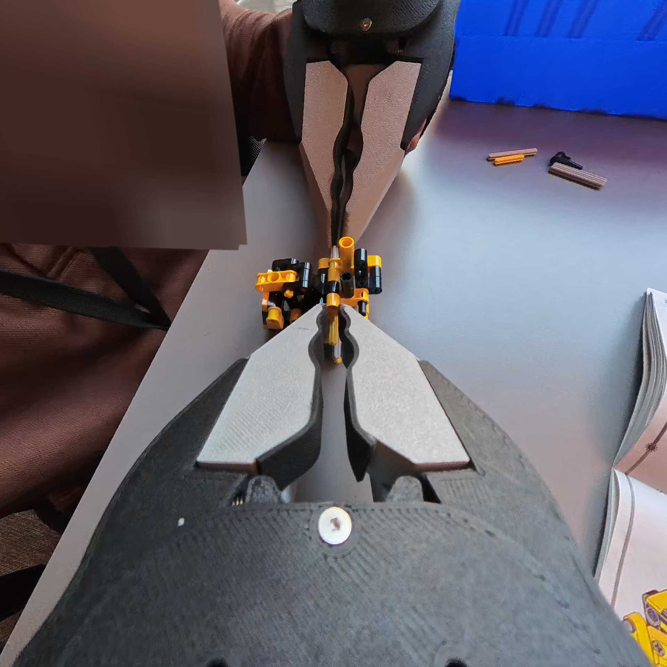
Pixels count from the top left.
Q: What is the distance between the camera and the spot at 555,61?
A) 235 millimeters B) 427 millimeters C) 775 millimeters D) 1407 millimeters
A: A) 235 millimeters
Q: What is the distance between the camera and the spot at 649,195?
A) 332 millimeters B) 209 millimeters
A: B) 209 millimeters
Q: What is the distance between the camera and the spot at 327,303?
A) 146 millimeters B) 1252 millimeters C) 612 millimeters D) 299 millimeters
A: A) 146 millimeters
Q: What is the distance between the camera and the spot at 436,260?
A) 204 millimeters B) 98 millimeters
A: A) 204 millimeters
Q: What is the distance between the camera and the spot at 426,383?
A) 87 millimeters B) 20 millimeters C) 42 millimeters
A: A) 87 millimeters
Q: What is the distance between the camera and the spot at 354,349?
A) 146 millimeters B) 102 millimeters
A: B) 102 millimeters
